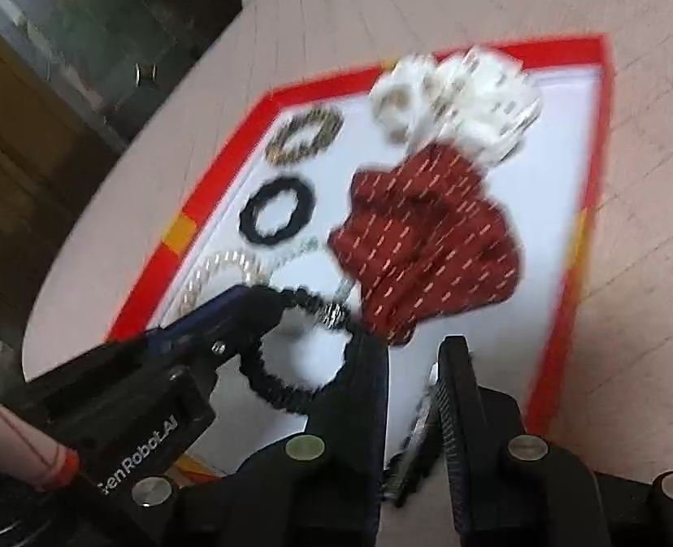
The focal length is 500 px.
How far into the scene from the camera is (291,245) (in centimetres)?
28.5

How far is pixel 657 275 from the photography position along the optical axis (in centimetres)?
16.5

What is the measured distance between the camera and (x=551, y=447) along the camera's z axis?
76 millimetres

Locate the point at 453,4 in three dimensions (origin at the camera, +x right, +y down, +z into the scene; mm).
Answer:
(95, -229, 373)

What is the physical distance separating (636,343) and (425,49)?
11.02 inches

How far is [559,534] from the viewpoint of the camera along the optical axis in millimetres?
58

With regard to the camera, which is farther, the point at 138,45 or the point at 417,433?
the point at 138,45

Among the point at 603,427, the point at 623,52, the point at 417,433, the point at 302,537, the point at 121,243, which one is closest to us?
the point at 302,537

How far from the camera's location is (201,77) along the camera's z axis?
0.63 m

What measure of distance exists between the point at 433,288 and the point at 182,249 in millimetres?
210

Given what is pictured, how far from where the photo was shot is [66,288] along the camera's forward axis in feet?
1.68

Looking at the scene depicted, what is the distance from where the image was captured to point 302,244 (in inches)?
10.98

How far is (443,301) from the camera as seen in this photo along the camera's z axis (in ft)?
0.64

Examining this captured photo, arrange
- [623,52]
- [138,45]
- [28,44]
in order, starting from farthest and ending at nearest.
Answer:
[138,45]
[28,44]
[623,52]

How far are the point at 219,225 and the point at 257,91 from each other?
201 mm

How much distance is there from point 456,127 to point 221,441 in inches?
7.64

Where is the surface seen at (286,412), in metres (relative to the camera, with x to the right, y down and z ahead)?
(-0.024, 0.064, 0.224)

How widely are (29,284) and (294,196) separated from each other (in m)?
0.84

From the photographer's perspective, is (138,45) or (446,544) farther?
(138,45)

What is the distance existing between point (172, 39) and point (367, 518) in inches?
45.58

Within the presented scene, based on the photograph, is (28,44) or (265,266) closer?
(265,266)

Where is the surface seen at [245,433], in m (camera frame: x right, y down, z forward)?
(-0.045, 0.078, 0.231)

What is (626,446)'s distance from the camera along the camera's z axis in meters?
0.14
